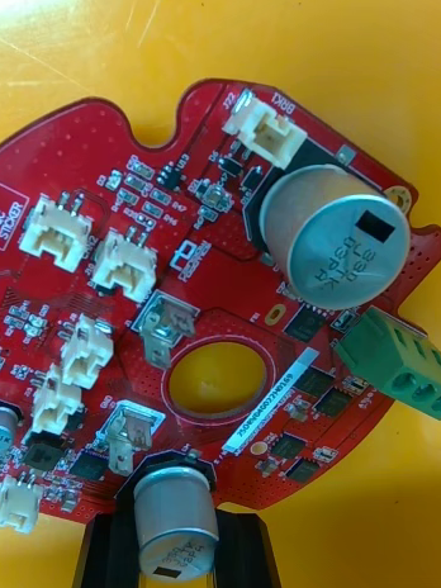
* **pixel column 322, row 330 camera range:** 92 mm
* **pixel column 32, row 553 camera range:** 114 mm
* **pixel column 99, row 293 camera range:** 80 mm
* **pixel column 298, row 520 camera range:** 121 mm
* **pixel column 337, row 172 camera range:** 73 mm
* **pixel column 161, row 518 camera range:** 91 mm
